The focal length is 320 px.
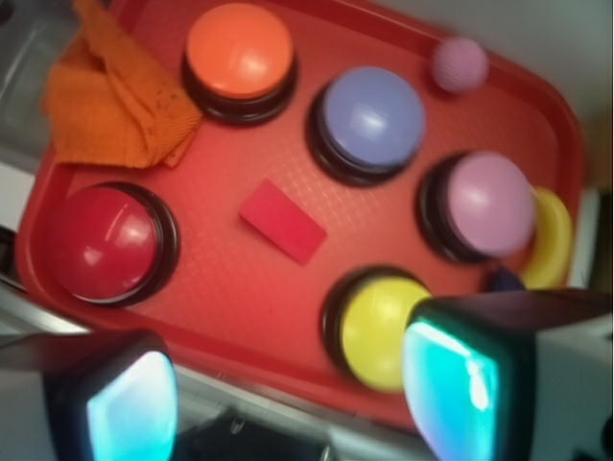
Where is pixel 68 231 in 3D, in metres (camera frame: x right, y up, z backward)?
(-0.136, 0.002, -0.186)

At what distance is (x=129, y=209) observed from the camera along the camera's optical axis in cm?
19.1

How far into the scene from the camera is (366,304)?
0.201 metres

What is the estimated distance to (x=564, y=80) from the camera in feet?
0.806

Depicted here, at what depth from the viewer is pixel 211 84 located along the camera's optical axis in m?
0.201

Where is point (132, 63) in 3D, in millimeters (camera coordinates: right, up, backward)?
(-101, 109, -194)

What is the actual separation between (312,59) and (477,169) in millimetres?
149

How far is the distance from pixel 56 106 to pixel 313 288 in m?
0.210

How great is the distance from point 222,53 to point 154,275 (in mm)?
148

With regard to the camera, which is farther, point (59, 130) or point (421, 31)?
point (421, 31)

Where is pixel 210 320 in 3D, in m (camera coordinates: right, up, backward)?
(-0.056, -0.059, -0.218)

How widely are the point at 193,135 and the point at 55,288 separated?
14.0 cm

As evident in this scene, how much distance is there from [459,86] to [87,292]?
30.3 centimetres

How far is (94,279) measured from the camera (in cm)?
18.7

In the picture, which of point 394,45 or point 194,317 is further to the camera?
point 394,45

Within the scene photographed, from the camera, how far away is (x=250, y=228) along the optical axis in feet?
0.743

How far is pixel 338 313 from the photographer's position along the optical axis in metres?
0.208

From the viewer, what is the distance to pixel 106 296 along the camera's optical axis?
191 millimetres

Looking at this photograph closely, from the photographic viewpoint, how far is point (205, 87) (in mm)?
206

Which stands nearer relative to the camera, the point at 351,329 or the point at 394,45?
the point at 351,329

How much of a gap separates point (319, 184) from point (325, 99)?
59 mm
